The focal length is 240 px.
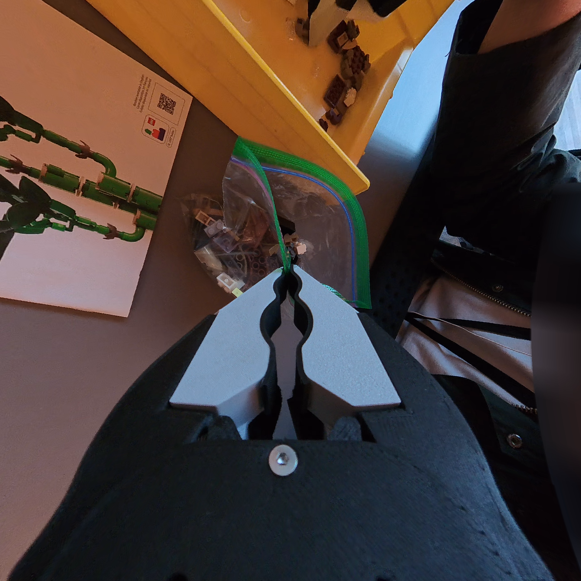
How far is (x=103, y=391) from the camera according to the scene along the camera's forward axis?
0.208 m

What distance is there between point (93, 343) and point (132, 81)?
0.209m

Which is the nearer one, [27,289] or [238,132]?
[27,289]

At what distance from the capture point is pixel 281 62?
0.245 m

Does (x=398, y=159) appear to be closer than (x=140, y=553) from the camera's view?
No

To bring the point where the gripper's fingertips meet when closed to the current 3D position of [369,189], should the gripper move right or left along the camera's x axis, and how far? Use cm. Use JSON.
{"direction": "right", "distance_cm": 10.9}

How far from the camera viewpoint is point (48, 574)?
3.8 cm

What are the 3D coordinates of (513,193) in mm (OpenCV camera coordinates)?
(278, -121, 305)

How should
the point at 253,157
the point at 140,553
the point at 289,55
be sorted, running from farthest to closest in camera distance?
the point at 289,55 → the point at 253,157 → the point at 140,553

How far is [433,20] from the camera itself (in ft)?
0.797

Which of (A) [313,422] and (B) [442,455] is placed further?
(A) [313,422]

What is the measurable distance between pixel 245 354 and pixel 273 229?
10.2cm

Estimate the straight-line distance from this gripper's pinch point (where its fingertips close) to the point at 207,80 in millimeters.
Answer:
156

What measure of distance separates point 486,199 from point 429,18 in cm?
20.7

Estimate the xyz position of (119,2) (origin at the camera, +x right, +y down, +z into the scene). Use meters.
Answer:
(-0.109, -0.183, 0.155)

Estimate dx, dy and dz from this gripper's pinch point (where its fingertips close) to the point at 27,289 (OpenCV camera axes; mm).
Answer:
(-189, 13, 22)

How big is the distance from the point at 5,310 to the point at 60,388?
7.0 cm

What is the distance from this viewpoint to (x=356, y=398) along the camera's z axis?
2.59 inches

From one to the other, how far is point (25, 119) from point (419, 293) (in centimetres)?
50.1

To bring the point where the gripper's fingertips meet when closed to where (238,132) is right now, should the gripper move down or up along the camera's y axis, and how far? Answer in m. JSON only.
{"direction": "up", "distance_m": 0.132}

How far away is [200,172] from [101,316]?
0.150 metres

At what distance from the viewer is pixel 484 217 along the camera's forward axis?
1.099 ft

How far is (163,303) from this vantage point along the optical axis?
0.728 feet

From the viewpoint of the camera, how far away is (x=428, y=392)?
67 millimetres

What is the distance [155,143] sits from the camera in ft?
0.663

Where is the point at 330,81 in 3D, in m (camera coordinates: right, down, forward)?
(0.045, -0.236, 0.276)

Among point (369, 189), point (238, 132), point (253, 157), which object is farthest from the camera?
point (369, 189)
